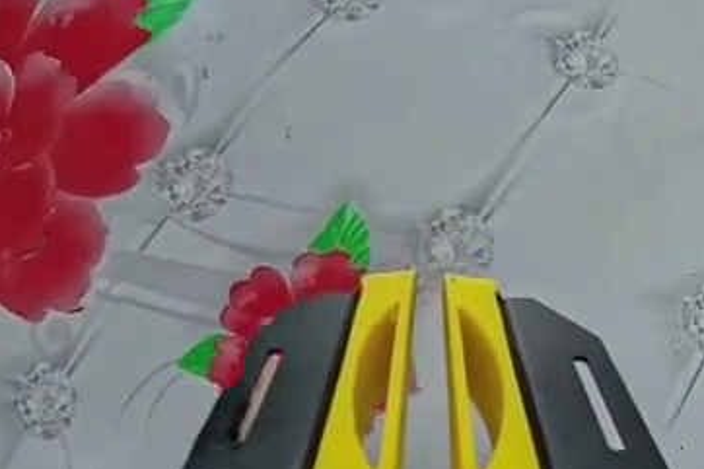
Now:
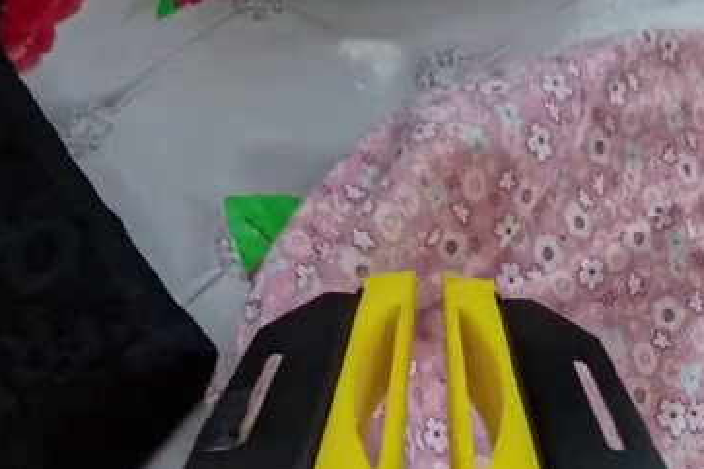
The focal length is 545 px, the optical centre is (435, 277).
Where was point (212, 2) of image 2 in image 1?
out of view
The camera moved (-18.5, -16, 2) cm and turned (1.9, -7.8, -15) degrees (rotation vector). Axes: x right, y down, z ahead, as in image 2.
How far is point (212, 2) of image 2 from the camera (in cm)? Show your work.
Match in image 1: out of view, so can't triangulate
Depth by eye ≈ 25.9 cm
